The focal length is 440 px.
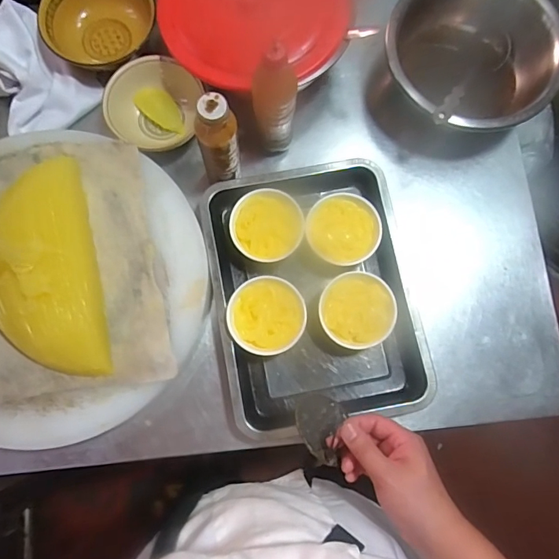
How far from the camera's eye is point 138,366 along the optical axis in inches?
23.78

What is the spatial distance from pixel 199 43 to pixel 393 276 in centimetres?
46.1

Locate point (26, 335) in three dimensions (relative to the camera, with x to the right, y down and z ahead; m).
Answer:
(-0.328, 0.073, 0.560)

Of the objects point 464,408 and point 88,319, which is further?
point 464,408

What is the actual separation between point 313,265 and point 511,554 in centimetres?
151.8

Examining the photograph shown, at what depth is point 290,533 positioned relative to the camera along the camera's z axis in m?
0.400

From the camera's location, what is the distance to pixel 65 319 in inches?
21.85

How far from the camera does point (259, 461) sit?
1.328m

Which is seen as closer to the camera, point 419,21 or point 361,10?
point 419,21

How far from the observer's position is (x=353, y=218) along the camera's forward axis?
2.256 ft

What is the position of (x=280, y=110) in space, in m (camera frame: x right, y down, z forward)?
(0.002, -0.230, 0.596)

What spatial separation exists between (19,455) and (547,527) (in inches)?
68.34

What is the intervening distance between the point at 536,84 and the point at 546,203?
78.7 centimetres

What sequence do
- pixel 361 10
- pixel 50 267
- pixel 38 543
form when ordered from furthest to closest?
pixel 38 543 → pixel 361 10 → pixel 50 267

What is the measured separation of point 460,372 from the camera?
0.694 m

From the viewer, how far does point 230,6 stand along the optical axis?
684 mm

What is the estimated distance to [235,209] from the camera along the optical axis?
66.9 cm

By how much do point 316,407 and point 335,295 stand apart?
182 mm

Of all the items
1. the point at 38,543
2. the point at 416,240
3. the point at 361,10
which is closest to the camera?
the point at 416,240

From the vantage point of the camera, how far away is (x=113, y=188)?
2.150 feet

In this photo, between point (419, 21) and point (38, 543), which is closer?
point (419, 21)

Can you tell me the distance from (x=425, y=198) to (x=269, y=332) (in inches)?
13.64

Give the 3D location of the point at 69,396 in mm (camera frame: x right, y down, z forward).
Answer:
(-291, 161, 596)
